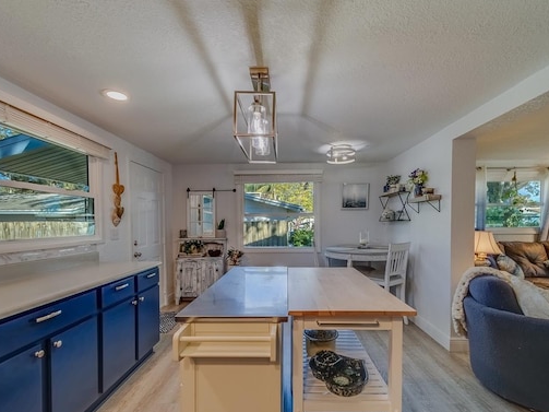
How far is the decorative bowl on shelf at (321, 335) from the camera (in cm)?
180.8
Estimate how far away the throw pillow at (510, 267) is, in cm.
345.7
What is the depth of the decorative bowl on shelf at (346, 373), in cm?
144.6
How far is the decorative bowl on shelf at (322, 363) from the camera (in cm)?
157.5
